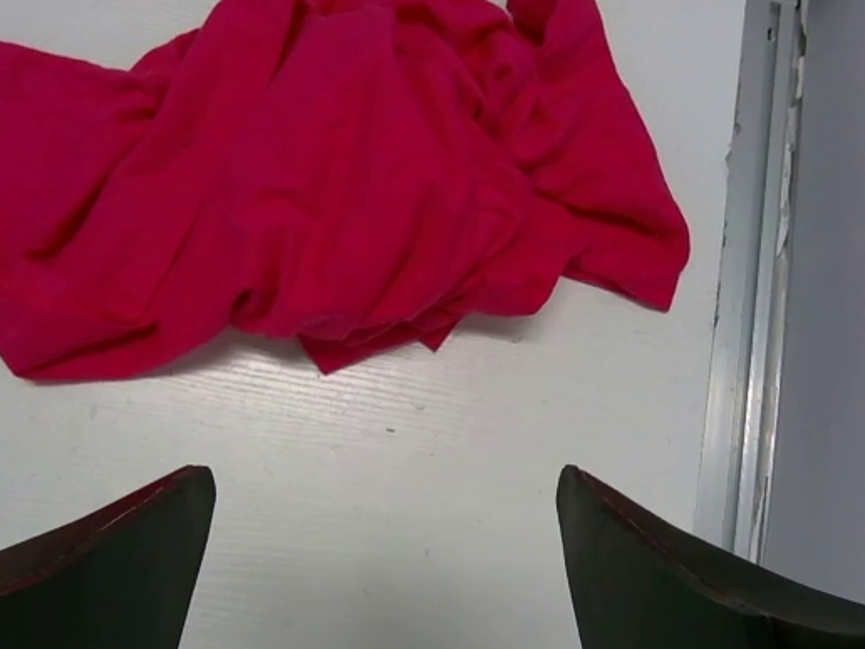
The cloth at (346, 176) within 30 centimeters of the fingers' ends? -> yep
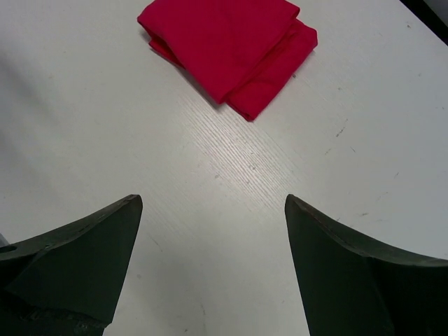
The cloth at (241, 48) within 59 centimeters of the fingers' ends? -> yep
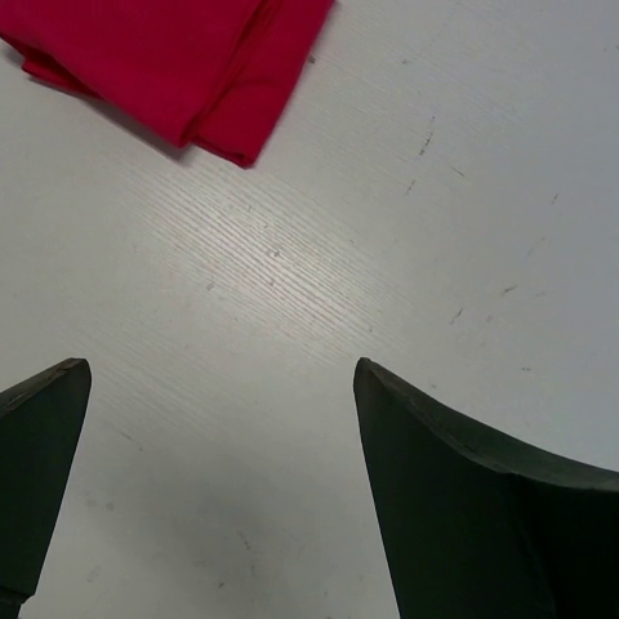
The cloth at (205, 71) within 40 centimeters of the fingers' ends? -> yep
